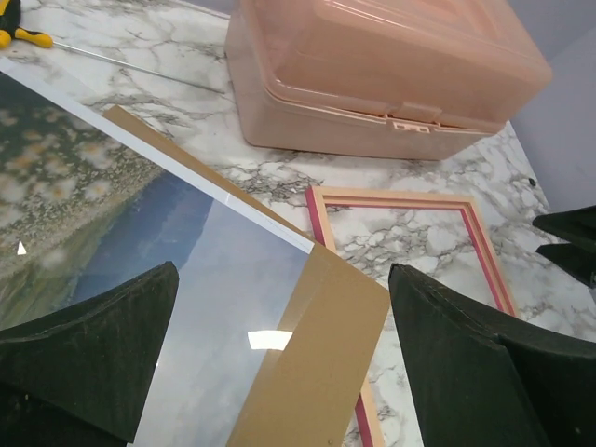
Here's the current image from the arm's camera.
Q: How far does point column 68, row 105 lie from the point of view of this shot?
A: roughly 39.6 centimeters
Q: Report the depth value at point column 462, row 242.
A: roughly 60.9 centimeters
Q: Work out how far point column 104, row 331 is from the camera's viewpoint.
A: roughly 9.2 centimeters
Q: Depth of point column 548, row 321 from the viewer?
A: roughly 62.8 centimeters
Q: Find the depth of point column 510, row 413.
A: roughly 6.7 centimeters
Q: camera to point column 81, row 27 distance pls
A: roughly 44.9 centimeters
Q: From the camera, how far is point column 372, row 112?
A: roughly 46.0 centimeters
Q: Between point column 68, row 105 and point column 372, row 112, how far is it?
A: roughly 35.1 centimeters
